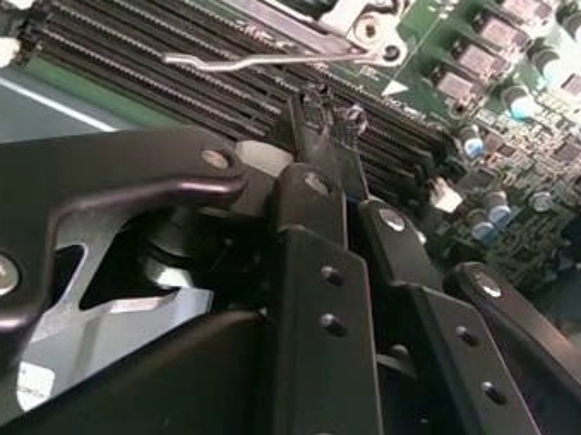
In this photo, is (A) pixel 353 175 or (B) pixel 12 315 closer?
(B) pixel 12 315

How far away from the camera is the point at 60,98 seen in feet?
0.70

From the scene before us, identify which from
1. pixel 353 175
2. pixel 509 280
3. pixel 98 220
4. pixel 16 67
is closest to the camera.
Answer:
pixel 98 220

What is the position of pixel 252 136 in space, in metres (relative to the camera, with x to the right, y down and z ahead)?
(-0.013, -0.028, 0.228)

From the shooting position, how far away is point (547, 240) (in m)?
0.26

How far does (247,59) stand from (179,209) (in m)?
0.11

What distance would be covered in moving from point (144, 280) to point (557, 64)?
0.15 m

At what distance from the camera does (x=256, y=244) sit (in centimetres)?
11.5

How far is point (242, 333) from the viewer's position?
89mm

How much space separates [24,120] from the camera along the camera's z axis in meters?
0.21

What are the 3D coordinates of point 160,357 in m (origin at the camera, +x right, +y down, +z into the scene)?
(-0.015, 0.016, 0.080)

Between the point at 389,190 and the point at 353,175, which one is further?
the point at 389,190

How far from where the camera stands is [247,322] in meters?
0.09

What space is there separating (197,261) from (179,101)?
0.12m

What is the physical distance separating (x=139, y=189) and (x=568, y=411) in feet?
0.23

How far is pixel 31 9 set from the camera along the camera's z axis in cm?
18.8

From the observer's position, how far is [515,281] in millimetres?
275

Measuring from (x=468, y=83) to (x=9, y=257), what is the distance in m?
0.17

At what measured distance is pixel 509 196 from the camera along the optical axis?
0.25 meters

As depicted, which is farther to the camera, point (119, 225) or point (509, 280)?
point (509, 280)

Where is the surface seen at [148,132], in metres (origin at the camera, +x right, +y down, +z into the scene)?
(-0.024, -0.014, 0.111)

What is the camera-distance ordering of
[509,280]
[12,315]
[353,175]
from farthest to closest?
1. [509,280]
2. [353,175]
3. [12,315]

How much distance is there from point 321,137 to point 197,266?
4.9 cm
